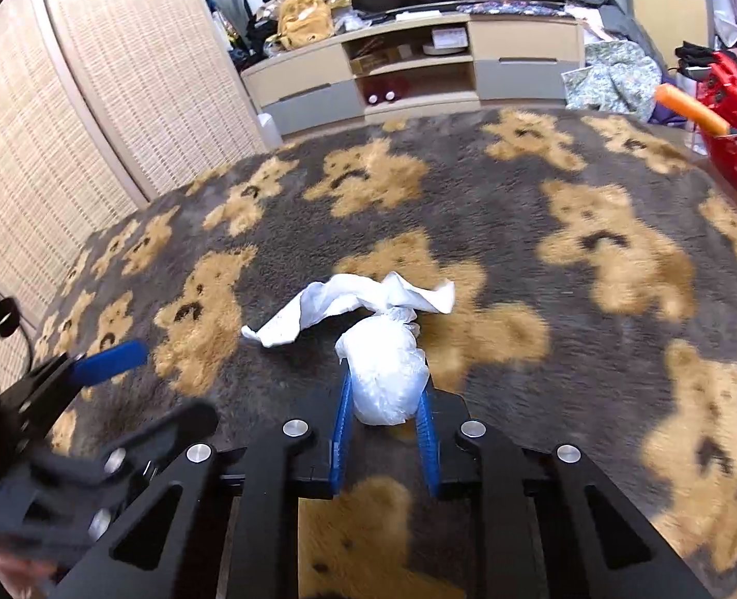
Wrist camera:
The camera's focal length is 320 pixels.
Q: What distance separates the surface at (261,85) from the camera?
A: ~1.145 metres
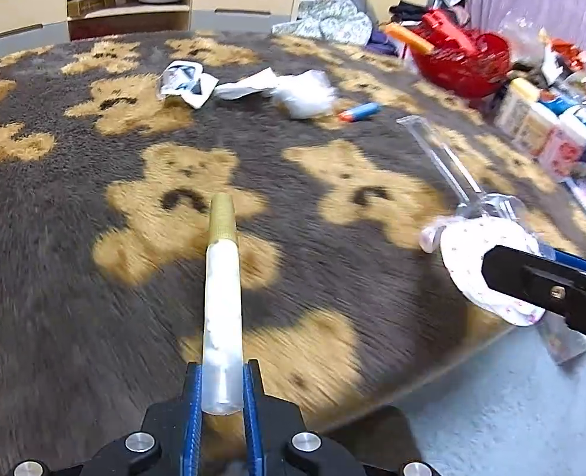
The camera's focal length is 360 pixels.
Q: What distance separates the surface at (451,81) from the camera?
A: ~0.575 metres
